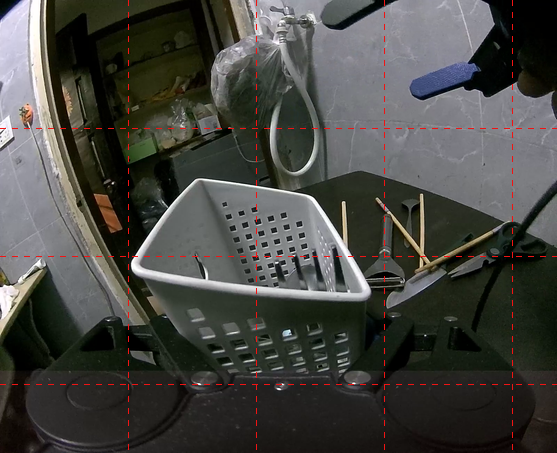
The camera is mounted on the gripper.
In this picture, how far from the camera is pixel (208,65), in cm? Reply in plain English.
Its depth is about 158.2 cm.
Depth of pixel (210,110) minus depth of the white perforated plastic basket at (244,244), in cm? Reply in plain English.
Pixel (210,110) sits 156.8 cm further back.
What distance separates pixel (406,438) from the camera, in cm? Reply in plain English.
Its depth is about 3.8 cm.
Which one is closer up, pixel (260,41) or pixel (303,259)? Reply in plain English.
Pixel (303,259) sits closer.
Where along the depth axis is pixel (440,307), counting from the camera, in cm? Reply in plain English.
Approximately 24.3 cm.
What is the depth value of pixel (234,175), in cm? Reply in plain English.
I'd say 120.2 cm.
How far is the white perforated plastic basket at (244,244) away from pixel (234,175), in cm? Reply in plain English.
The distance is about 106.7 cm.
